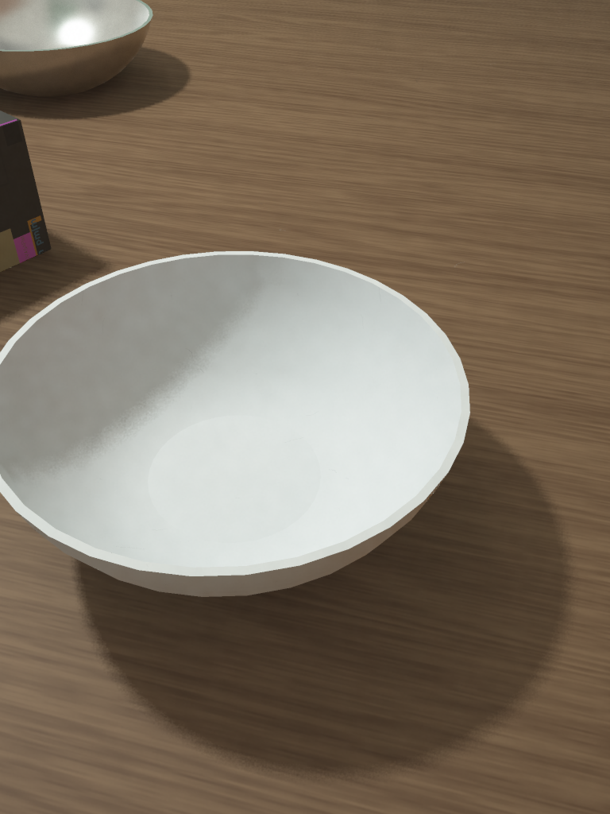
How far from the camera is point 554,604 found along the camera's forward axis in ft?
0.880

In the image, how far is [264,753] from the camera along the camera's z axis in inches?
8.97

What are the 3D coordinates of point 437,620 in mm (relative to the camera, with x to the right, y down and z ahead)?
(46, 75, 263)

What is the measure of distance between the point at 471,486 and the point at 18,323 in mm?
242

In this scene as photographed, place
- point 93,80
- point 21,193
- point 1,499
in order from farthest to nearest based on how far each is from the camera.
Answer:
point 93,80 → point 21,193 → point 1,499

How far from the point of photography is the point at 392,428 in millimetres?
305

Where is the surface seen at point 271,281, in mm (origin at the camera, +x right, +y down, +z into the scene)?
(-15, -56, 338)

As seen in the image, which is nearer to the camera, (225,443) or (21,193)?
(225,443)

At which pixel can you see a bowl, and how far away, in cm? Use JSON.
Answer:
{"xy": [227, 420], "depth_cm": 33.0}

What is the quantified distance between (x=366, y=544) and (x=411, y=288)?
226 mm

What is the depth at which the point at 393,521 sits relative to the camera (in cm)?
22.3

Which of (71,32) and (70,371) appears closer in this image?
(70,371)

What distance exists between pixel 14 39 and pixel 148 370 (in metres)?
0.499

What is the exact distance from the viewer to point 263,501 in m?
0.296

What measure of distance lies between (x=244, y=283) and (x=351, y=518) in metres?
0.122

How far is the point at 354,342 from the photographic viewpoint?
329mm

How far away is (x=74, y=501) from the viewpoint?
27.6 centimetres

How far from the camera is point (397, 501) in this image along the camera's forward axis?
268 millimetres
